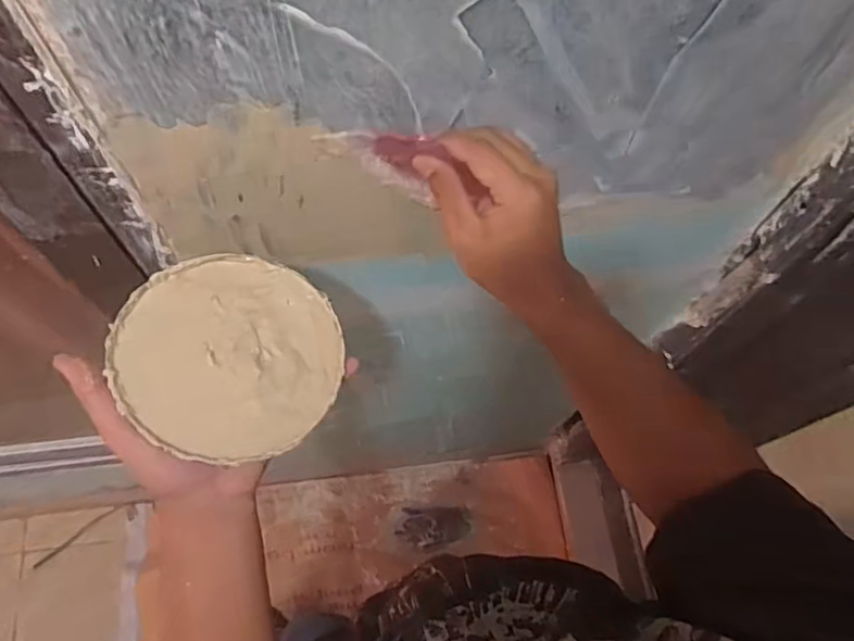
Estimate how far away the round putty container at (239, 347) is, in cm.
42.9
